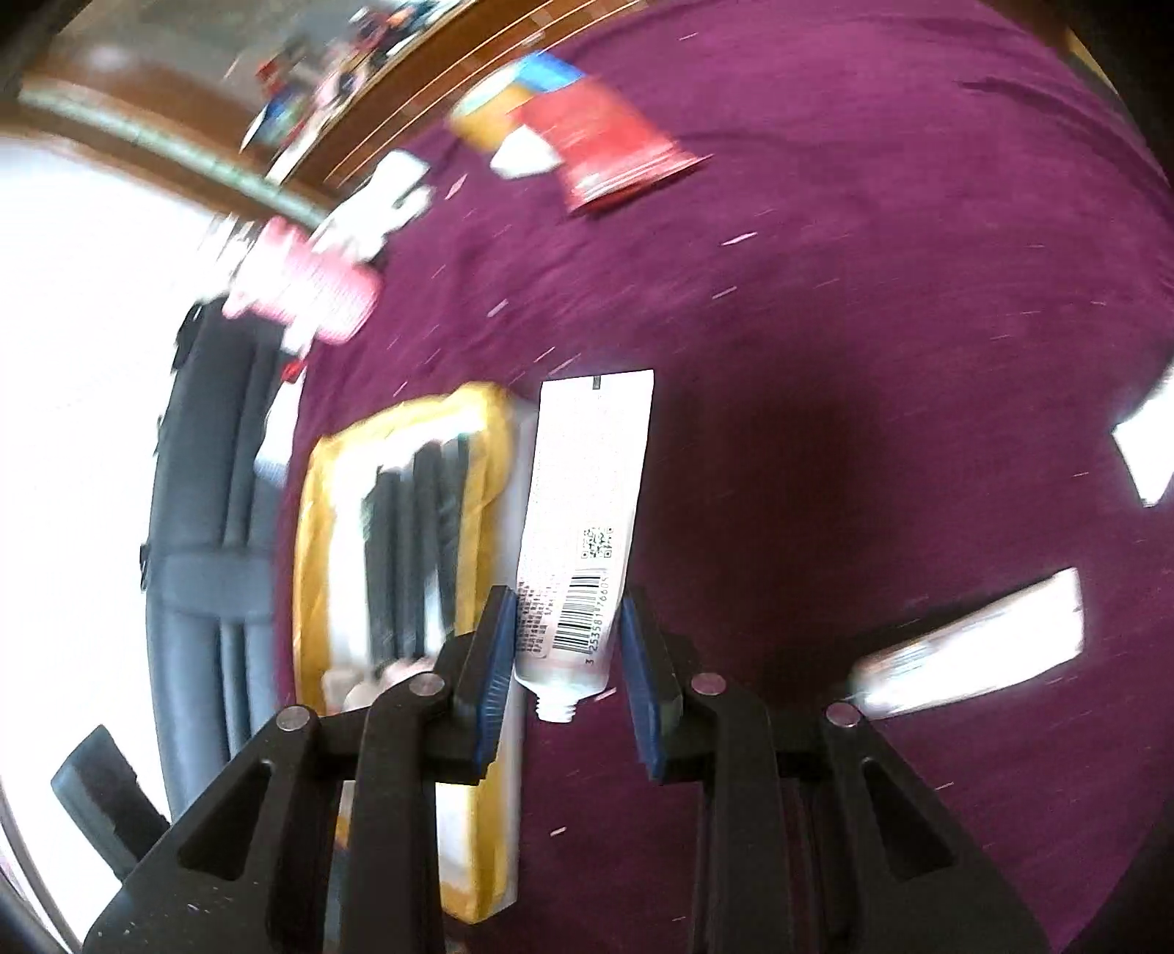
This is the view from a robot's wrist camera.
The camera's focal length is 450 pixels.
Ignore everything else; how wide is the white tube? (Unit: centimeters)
Approximately 2.9cm.
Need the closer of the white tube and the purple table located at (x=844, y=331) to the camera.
The white tube, by the look of it.
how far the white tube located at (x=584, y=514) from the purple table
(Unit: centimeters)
Around 14.5cm.
